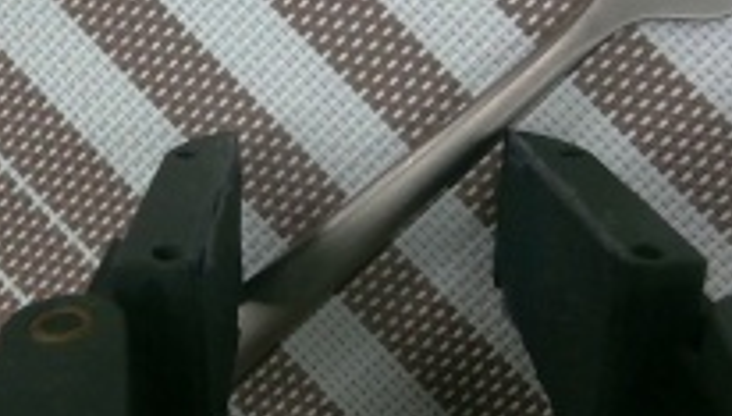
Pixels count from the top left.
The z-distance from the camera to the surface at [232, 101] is 11.7 cm.
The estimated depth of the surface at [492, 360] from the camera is 11.8 cm.
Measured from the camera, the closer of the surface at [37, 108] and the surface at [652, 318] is the surface at [652, 318].
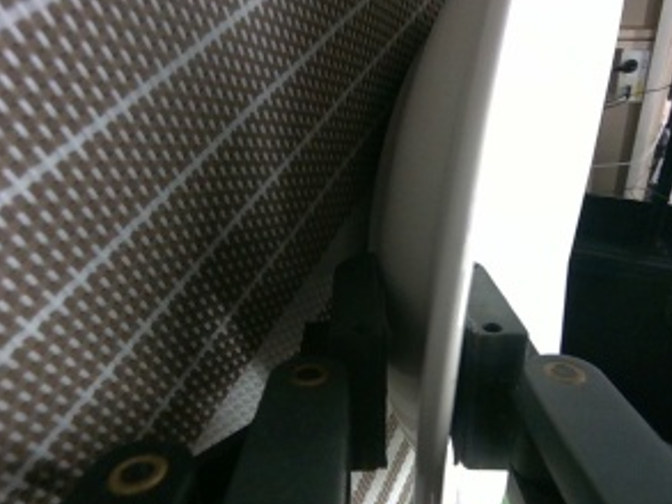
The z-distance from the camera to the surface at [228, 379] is 8.5 cm.
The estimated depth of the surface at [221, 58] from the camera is 7.2 cm.
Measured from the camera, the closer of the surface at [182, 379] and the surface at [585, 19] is the surface at [182, 379].
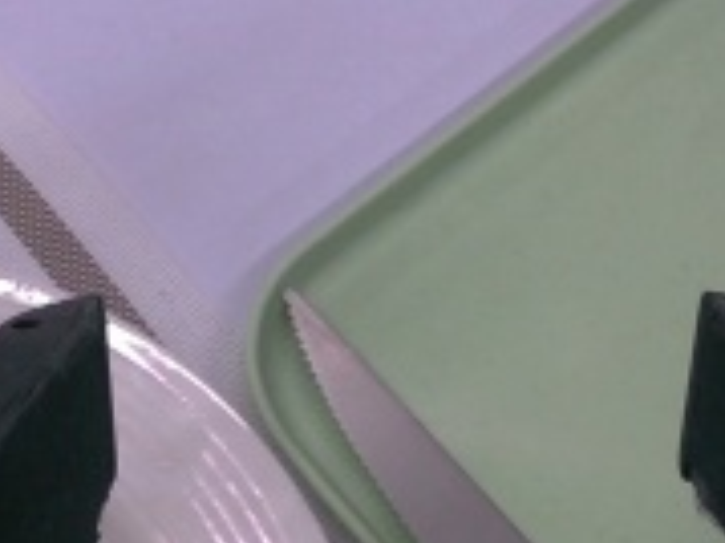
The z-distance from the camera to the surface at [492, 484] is 20.3 cm.
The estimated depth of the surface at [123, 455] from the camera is 17.2 cm.
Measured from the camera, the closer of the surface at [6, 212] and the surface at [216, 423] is the surface at [216, 423].
